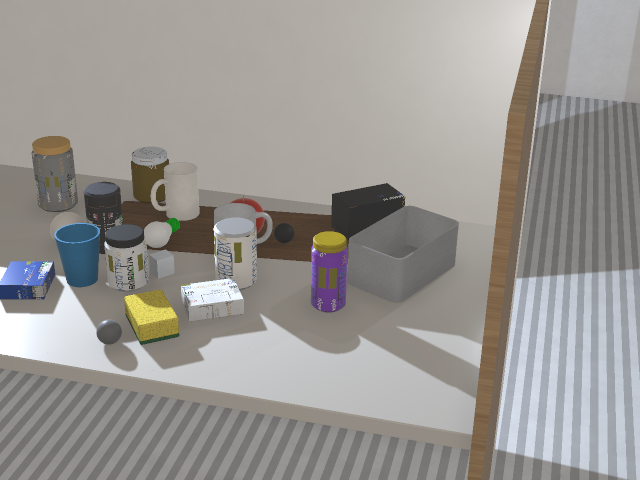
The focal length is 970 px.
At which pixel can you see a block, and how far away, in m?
(161, 264), 1.728 m

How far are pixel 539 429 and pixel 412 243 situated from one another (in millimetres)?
1014

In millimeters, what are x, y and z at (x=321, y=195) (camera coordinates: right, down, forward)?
(4, -107, 2323)

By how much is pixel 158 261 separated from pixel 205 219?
24.8 centimetres

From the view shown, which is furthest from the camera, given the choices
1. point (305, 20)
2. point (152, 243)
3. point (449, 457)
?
point (449, 457)

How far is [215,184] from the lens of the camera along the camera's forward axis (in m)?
2.383

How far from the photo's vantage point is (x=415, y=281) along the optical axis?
1.690 metres

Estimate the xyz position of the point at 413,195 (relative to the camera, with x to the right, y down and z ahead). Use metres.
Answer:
(0.218, -0.104, 2.262)

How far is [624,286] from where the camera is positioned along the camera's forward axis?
3.327 metres

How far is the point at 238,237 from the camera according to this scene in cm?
165.4

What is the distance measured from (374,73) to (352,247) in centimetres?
60.8

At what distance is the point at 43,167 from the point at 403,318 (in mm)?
797

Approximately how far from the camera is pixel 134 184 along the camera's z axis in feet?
6.570

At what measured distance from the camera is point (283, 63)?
7.211 ft

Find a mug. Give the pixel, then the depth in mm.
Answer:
[179,191], 1913 mm

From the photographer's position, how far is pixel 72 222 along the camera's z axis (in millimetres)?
1803

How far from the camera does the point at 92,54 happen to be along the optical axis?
2.309 metres

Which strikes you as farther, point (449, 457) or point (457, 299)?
point (449, 457)

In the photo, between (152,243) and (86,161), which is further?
(86,161)
